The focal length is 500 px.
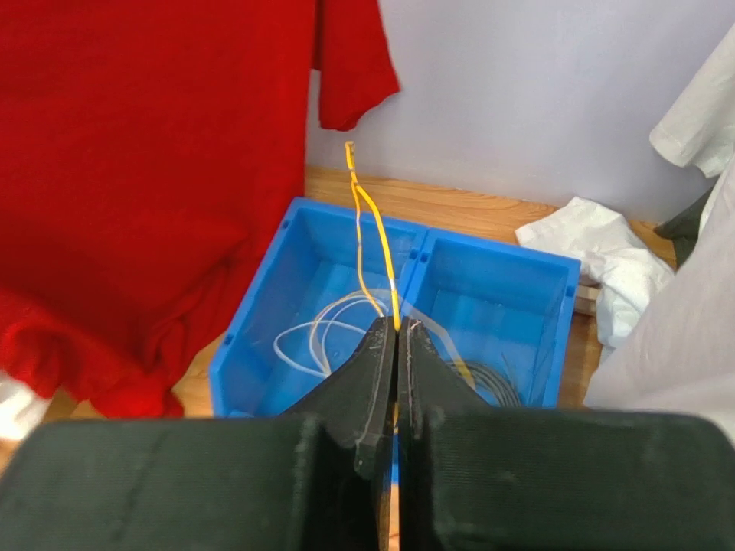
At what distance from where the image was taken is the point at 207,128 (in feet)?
1.359

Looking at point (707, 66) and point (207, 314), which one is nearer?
point (707, 66)

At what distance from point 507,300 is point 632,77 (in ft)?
0.832

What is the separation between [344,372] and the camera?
100mm

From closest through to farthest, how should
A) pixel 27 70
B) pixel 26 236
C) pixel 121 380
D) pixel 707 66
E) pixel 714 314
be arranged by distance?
pixel 714 314 → pixel 27 70 → pixel 26 236 → pixel 707 66 → pixel 121 380

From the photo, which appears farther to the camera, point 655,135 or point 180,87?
point 655,135

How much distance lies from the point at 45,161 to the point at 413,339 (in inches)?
12.49

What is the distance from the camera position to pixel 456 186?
65.3 cm

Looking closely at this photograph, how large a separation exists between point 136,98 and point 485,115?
34.7cm

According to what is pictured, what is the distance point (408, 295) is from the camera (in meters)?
0.468

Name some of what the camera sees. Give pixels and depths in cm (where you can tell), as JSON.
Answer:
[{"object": "bin", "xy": [509, 252], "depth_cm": 47.5}, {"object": "thin yellow cable", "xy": [383, 237]}]

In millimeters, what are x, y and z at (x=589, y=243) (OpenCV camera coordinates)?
(260, -37, 562)

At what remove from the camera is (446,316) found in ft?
1.862

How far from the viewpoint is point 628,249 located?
496 millimetres

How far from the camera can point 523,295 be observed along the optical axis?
52.8cm

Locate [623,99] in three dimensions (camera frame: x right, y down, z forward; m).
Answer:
(0.250, -0.172, 0.464)

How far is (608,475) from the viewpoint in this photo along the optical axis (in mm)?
31

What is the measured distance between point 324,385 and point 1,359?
1.222 ft
